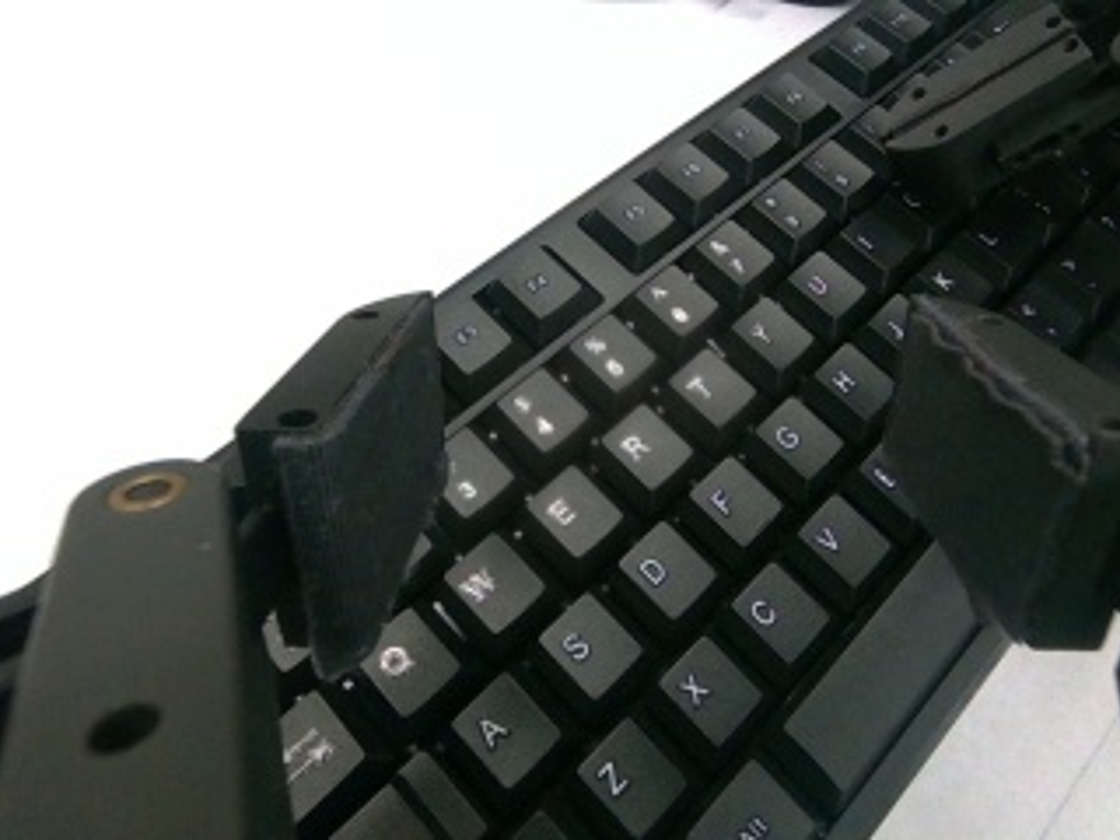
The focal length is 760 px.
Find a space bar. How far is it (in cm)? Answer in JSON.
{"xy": [845, 726], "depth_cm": 12.8}
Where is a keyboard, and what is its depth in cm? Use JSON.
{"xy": [684, 656], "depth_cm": 12.9}
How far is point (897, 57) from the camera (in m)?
0.201
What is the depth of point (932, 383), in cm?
9.9
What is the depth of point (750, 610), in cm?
13.3
